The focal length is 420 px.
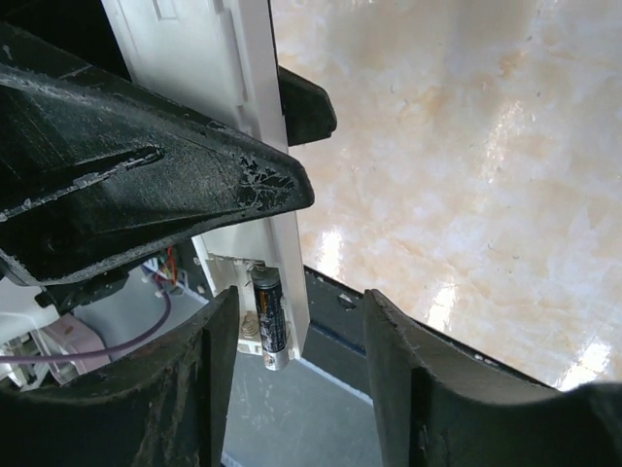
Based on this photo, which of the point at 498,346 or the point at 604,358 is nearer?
the point at 604,358

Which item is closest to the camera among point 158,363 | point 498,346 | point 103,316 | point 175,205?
point 158,363

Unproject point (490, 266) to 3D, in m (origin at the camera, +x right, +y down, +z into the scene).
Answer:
(0.126, 0.023, 0.295)

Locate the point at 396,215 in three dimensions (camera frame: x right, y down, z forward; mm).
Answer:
(64, -14, 319)

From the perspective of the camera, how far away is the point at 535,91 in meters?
0.23

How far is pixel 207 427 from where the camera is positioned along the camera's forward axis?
0.10 metres

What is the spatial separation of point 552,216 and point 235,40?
23.8cm

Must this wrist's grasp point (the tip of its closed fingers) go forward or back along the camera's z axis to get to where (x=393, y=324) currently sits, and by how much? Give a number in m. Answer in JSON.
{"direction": "back", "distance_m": 0.044}

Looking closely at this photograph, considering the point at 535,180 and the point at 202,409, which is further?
the point at 535,180

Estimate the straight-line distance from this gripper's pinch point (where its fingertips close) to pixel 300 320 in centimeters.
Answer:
1.7

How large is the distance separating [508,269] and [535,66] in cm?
13.2

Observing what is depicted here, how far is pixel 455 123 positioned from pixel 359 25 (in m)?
0.09

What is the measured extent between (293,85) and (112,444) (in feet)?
0.30

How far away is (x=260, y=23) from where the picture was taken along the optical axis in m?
0.09

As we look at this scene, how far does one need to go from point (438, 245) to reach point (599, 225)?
101 mm

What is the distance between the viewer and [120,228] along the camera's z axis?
0.373 ft

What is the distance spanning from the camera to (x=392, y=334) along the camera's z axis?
0.10 metres

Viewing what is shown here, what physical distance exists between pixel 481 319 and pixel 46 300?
37.6 cm

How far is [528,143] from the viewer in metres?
0.25

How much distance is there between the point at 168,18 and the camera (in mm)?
84

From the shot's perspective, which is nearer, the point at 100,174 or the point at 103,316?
the point at 100,174

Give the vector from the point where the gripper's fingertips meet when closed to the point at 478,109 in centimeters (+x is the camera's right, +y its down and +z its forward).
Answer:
(10.4, -9.6, 10.3)

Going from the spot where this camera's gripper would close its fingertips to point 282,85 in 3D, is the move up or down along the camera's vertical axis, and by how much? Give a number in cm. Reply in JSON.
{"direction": "up", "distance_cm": 6.1}

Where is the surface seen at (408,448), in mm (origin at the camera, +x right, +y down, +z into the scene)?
(19, 42, 81)

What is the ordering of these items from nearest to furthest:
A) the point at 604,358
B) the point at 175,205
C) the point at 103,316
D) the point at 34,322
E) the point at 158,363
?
the point at 158,363 → the point at 175,205 → the point at 604,358 → the point at 34,322 → the point at 103,316

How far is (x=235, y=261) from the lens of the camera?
133 millimetres

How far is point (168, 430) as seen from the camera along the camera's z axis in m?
0.07
